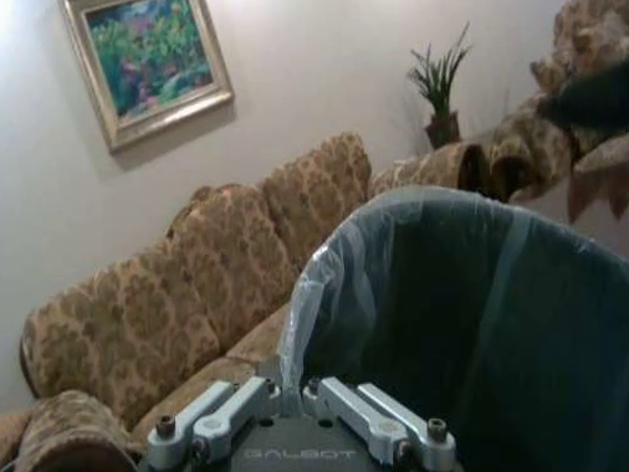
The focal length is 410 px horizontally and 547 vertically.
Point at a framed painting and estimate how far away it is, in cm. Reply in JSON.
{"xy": [146, 45], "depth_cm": 227.2}
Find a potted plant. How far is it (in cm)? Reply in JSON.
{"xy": [433, 73], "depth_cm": 311.9}
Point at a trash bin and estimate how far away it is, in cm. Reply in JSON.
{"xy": [491, 318], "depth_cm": 31.2}
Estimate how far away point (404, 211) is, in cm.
33.4
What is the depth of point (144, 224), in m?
2.201
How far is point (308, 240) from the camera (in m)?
2.218
